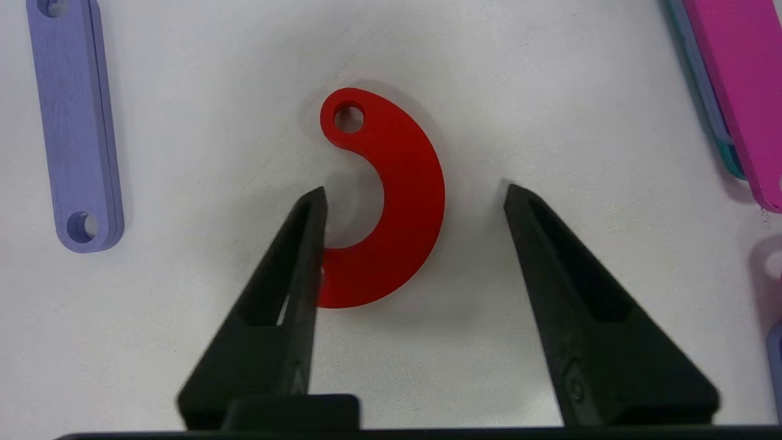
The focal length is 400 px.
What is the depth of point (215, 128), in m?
0.129
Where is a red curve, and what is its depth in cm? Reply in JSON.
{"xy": [397, 202], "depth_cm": 12.0}
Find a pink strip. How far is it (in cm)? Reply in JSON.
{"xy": [741, 92], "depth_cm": 11.1}
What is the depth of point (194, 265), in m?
0.130
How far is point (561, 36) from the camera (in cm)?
12.3
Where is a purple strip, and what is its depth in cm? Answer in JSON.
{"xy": [76, 129], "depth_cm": 12.4}
